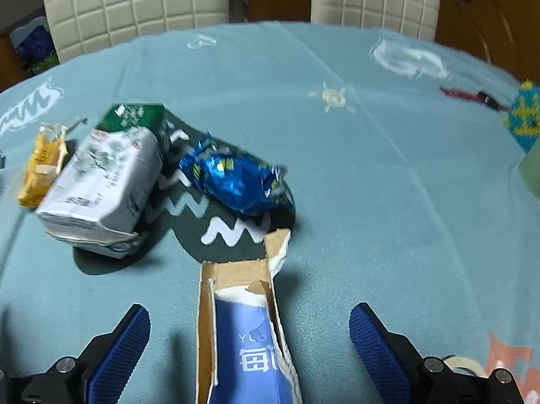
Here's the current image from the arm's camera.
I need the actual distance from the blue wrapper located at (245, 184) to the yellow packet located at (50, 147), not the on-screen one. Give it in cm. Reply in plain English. 18.7 centimeters
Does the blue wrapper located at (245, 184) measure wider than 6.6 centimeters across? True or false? false
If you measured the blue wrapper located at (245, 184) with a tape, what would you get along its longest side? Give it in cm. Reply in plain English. Roughly 7.6 centimeters.
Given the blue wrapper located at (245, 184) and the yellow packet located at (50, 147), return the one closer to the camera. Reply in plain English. It's the blue wrapper.
